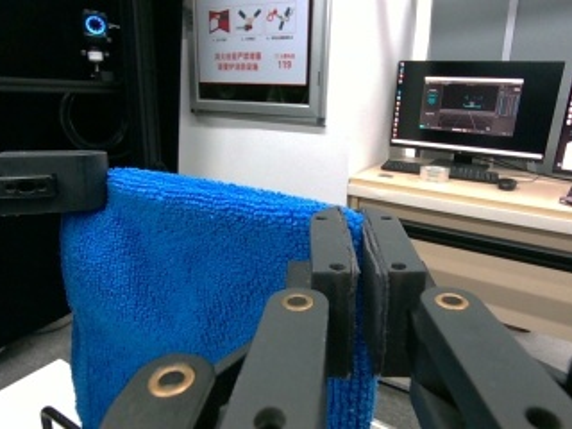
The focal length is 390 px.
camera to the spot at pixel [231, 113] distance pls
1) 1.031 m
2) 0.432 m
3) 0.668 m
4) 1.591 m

4

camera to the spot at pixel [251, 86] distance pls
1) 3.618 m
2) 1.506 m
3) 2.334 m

2

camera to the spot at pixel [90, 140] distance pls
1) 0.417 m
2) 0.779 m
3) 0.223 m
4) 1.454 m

4

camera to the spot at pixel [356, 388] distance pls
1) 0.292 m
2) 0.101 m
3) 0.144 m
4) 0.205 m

2

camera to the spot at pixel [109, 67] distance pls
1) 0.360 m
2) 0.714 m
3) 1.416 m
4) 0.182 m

3

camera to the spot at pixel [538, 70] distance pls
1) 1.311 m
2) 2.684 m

1

